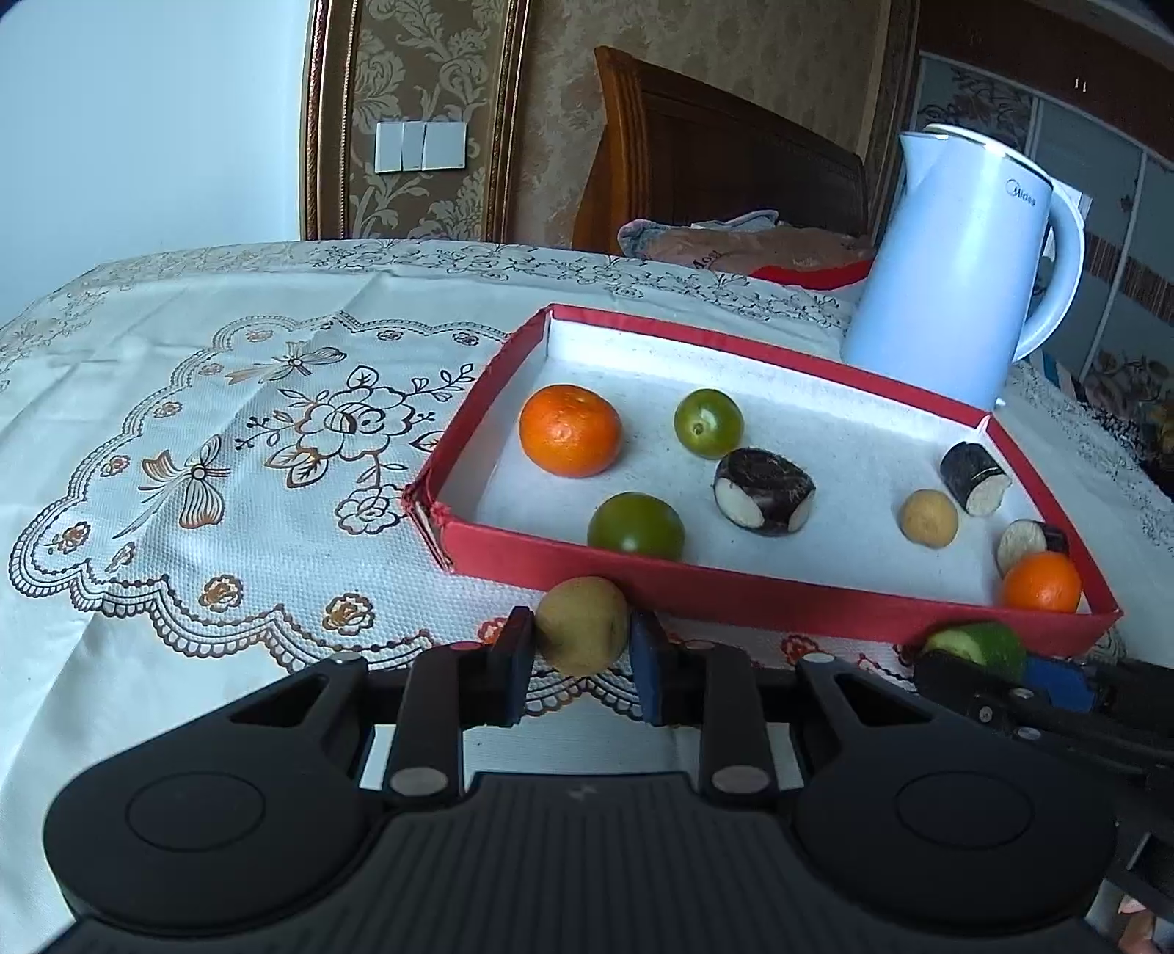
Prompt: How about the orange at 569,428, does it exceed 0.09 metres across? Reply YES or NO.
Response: NO

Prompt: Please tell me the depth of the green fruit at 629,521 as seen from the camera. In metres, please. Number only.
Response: 0.178

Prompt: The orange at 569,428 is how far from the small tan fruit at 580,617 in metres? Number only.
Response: 0.098

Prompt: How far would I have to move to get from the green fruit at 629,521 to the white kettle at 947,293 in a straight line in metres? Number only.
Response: 0.329

